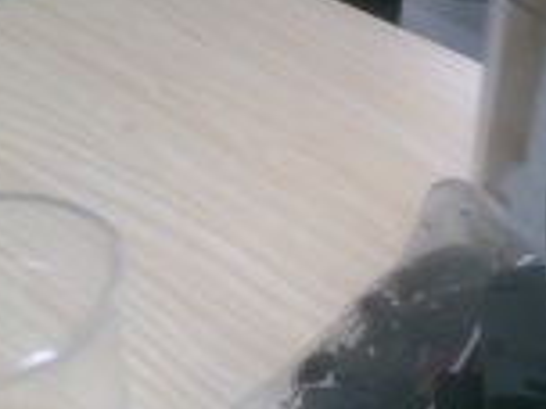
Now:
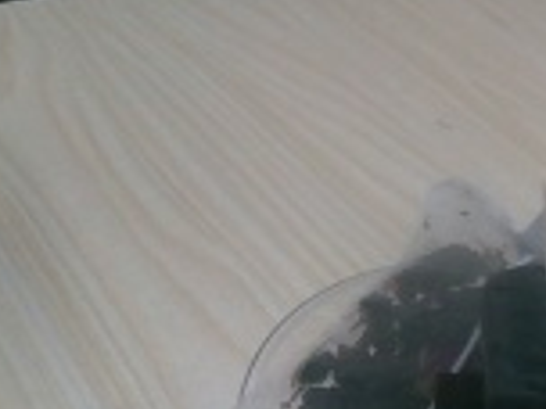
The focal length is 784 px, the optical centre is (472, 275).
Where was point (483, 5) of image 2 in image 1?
[180, 22]
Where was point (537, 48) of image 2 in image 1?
[228, 53]
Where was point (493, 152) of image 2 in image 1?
[177, 144]
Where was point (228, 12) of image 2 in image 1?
out of view
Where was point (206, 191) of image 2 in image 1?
out of view
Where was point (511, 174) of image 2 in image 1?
[192, 160]
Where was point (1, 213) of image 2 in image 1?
out of view
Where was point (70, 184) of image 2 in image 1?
out of view
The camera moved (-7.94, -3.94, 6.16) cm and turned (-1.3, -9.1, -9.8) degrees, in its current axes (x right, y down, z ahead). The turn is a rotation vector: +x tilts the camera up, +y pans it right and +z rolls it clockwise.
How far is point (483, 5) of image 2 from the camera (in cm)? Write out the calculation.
Match in image 1: (180, 22)
Lens distortion: small
Without the rotation = (180, 22) rotated by (1.3, 9.1, 9.8) degrees = (359, -21)
Parallax in x = 359 - 483 = -124 px
Pixels from centre = 359 - 472 = -113 px
Depth = (focal length × move right - pixels from centre × move ahead) / parallax = (784 × (-7.94) - (-113) × 6.16) / (-124) = (-6224.96 - (-696.08)) / (-124) = -5528.88 / (-124) = 44.6 cm
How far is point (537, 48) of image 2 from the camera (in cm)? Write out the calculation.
Match in image 1: (228, 53)
Lens distortion: small
Without the rotation = (228, 53) rotated by (1.3, 9.1, 9.8) degrees = (399, 14)
Parallax in x = 399 - 537 = -138 px
Pixels from centre = 399 - 472 = -73 px
Depth = (focal length × move right - pixels from centre × move ahead) / parallax = (784 × (-7.94) - (-73) × 6.16) / (-138) = (-6224.96 - (-449.68)) / (-138) = -5775.28 / (-138) = 41.8 cm
